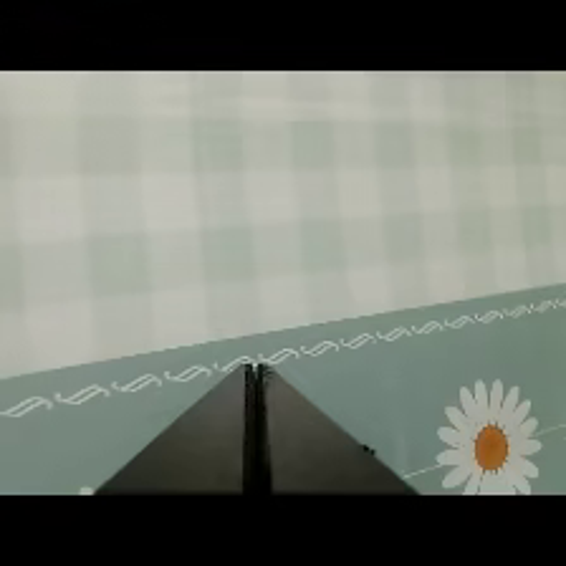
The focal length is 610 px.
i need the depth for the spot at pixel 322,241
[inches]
17.9 inches
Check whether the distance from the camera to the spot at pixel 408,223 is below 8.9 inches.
no
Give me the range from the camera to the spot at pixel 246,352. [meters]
0.422 meters
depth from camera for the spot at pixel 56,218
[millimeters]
372 millimeters
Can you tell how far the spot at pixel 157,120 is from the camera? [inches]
15.8 inches
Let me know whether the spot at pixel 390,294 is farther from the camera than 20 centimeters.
yes
